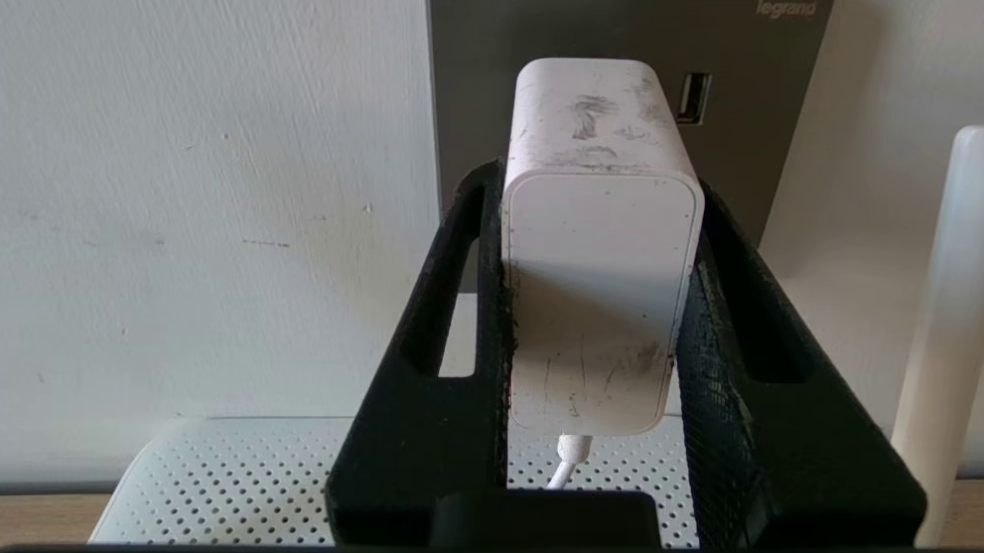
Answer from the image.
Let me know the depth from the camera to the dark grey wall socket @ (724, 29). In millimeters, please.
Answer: 147 mm
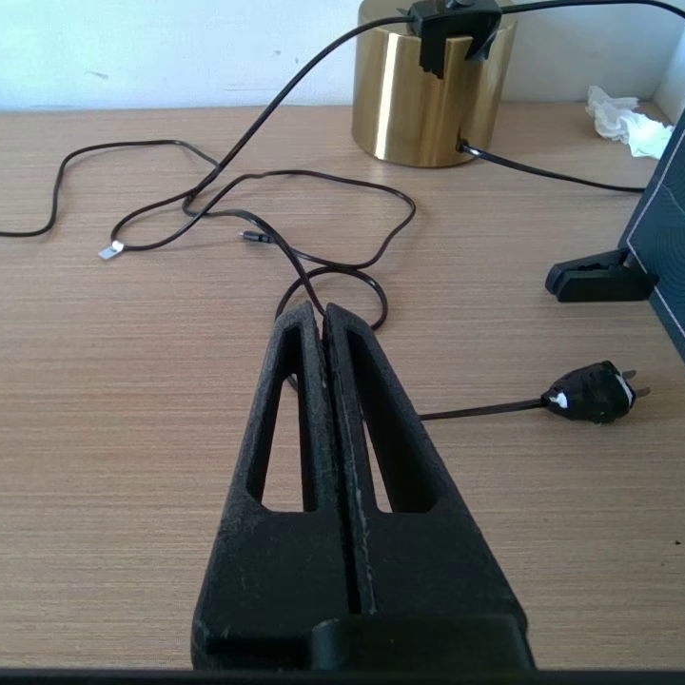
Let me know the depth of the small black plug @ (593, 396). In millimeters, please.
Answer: 334 mm
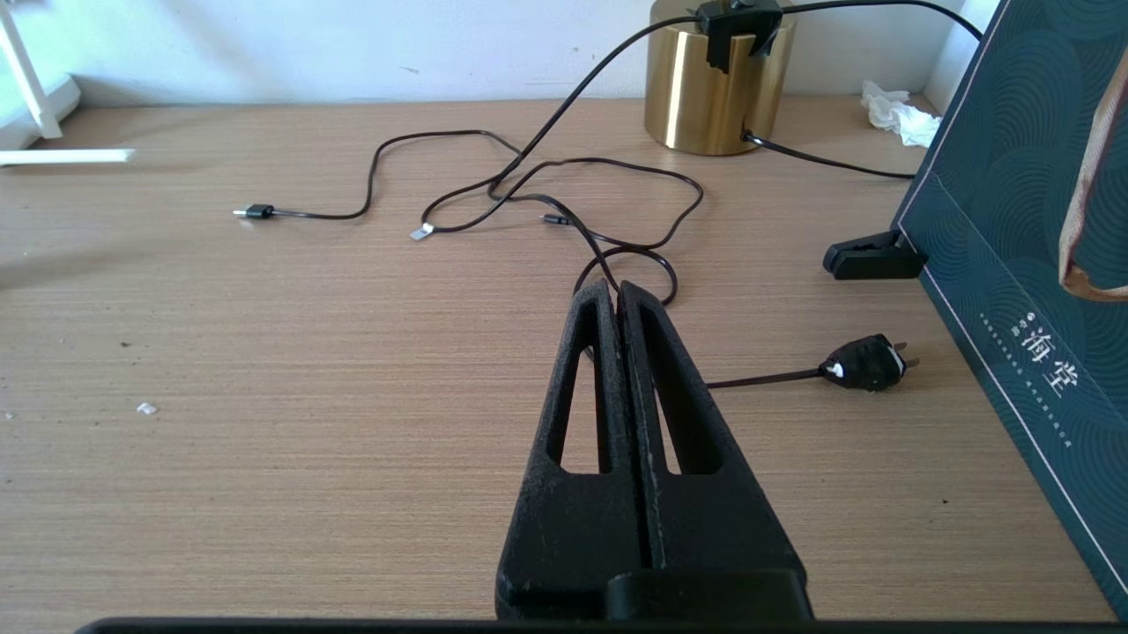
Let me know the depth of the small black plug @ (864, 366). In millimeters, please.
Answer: 336 mm
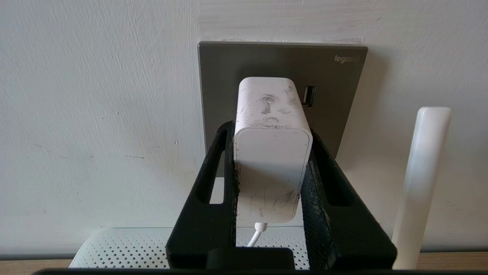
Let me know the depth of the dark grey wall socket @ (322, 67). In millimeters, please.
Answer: 137 mm
